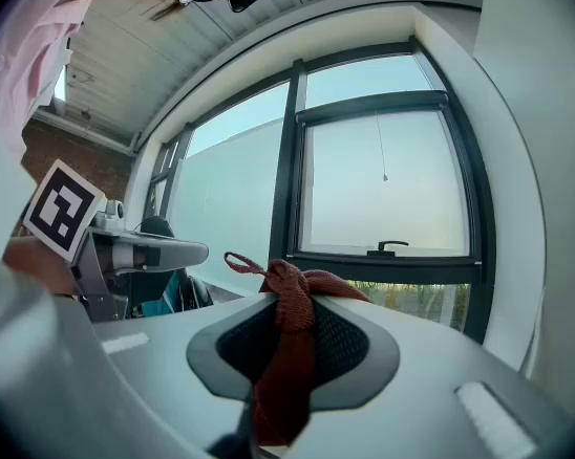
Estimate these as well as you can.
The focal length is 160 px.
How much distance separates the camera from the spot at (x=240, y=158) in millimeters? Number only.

1154

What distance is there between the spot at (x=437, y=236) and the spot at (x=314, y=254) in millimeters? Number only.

558

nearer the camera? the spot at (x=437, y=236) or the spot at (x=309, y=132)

spot at (x=437, y=236)

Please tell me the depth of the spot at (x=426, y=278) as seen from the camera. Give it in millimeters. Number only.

481

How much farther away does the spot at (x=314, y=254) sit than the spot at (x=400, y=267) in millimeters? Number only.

190

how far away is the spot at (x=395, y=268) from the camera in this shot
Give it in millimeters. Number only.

547

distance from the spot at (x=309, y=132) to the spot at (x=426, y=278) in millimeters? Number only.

973

